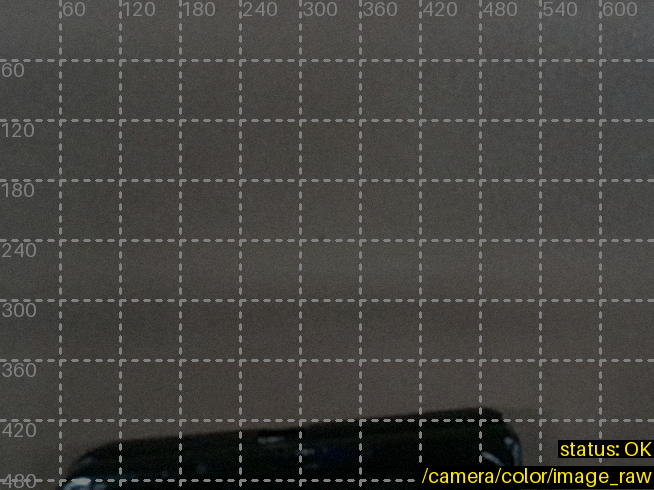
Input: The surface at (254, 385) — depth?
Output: That's 14.8 cm.
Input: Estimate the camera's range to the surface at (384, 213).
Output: Estimated at 14.2 cm.
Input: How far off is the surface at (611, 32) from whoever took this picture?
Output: Maybe 13.7 cm.
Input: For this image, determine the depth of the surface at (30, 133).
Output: Somewhere near 13.9 cm.
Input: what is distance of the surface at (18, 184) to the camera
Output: I'd say 14.1 cm.
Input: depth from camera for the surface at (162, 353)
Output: It's about 14.7 cm away.
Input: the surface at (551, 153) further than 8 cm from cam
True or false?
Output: true
